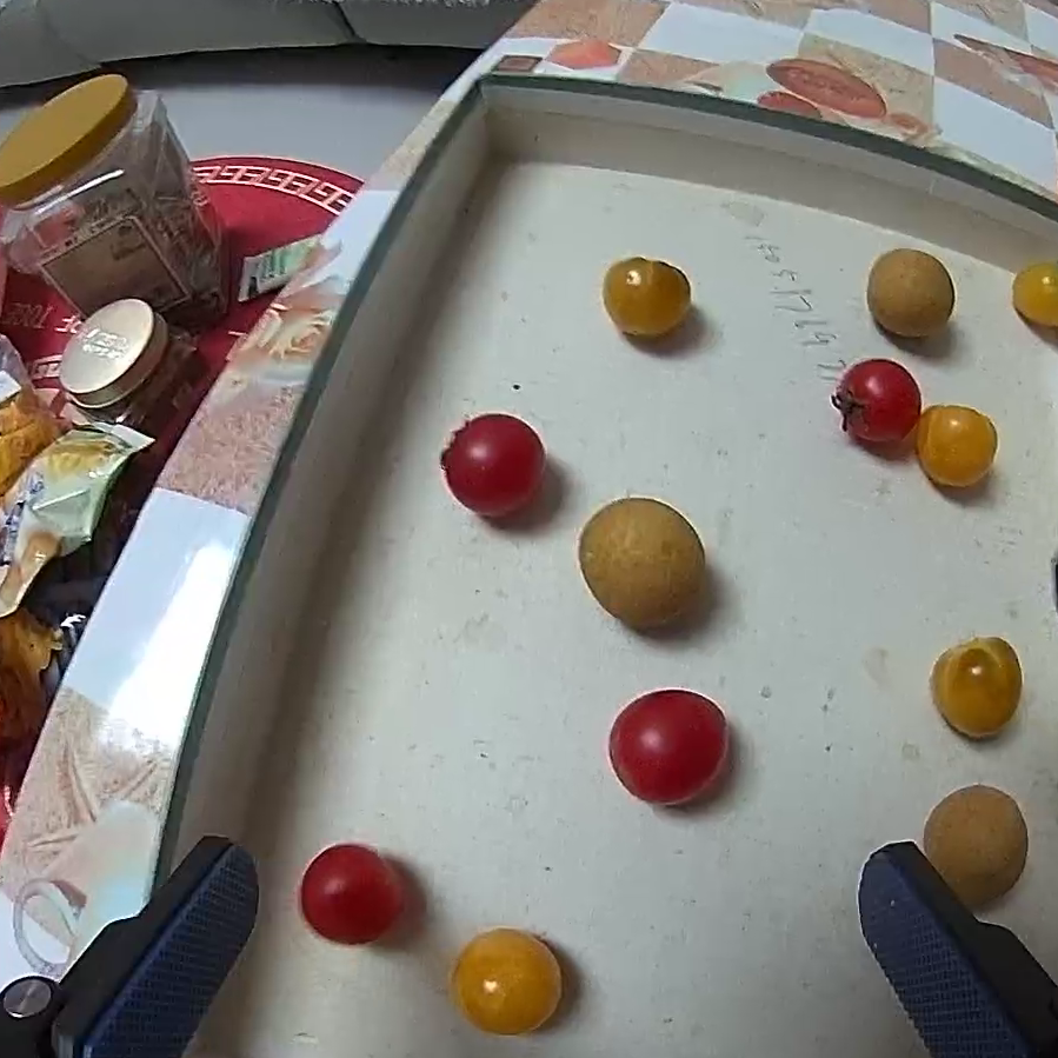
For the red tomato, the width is 2.4 cm.
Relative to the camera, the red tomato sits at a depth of 13.4 cm.
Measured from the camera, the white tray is 16.0 cm away.
